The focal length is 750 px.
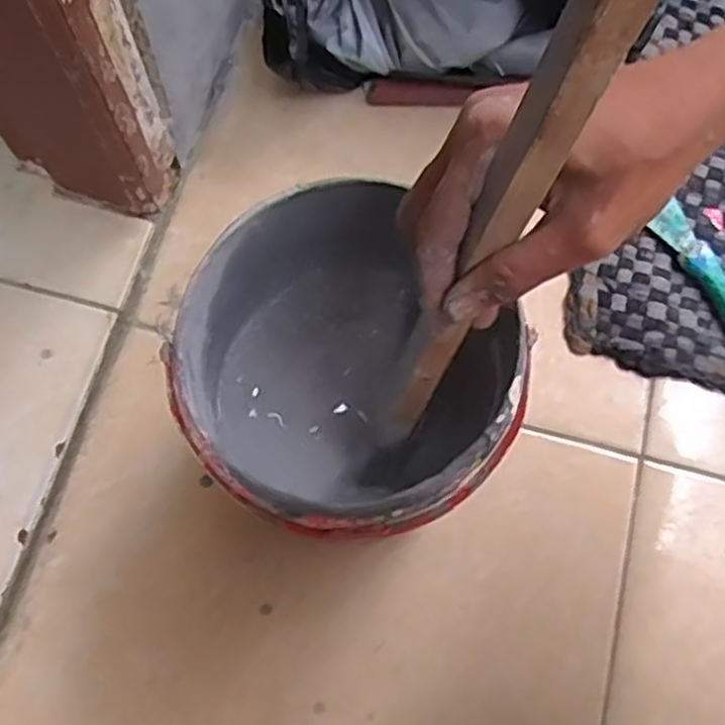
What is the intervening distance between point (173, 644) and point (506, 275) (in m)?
0.37

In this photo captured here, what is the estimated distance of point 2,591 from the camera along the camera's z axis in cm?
50.0

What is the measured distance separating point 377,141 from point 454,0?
124 millimetres

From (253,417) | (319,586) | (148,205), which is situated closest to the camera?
(253,417)

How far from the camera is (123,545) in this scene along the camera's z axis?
0.53 meters

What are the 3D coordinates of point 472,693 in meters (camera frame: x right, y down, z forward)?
(0.074, 0.224, 0.508)

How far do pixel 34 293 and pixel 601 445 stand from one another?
1.447 ft

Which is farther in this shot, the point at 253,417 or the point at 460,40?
the point at 460,40

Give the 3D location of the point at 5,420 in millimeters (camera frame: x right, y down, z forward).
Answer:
(-256, 42, 537)

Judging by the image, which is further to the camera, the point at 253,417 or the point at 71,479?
the point at 71,479

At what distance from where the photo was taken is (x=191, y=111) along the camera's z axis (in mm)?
592

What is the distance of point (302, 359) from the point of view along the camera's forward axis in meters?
0.48

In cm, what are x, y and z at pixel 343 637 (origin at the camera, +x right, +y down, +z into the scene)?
(-1.3, 19.0, 51.7)

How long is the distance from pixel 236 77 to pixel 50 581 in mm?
436

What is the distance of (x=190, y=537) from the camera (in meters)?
0.53

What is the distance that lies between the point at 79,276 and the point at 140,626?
0.861ft

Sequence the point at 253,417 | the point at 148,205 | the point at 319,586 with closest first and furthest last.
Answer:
1. the point at 253,417
2. the point at 319,586
3. the point at 148,205

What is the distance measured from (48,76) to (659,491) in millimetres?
494

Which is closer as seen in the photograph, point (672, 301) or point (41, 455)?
point (41, 455)

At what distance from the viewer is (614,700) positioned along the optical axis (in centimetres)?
50.6

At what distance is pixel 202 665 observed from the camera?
1.653ft

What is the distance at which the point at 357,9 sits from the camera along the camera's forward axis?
0.60 metres

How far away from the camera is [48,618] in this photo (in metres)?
0.51
